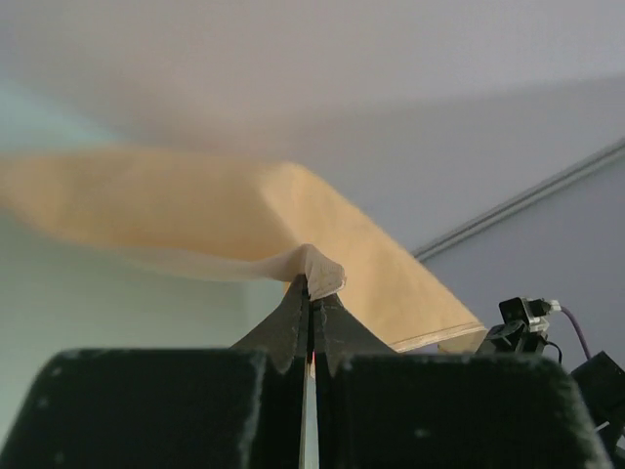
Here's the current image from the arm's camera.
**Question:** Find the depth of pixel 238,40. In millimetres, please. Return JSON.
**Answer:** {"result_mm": 459}

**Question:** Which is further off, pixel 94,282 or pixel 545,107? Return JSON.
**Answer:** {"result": "pixel 545,107"}

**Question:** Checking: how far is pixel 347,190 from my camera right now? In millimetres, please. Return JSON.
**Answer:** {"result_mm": 736}

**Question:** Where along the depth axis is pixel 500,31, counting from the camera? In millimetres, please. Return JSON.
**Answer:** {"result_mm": 529}

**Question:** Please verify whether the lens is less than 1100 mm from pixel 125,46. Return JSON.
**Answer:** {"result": true}

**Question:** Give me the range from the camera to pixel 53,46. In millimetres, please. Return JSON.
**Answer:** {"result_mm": 419}

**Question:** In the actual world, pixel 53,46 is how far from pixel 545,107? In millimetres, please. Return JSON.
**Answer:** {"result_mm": 747}

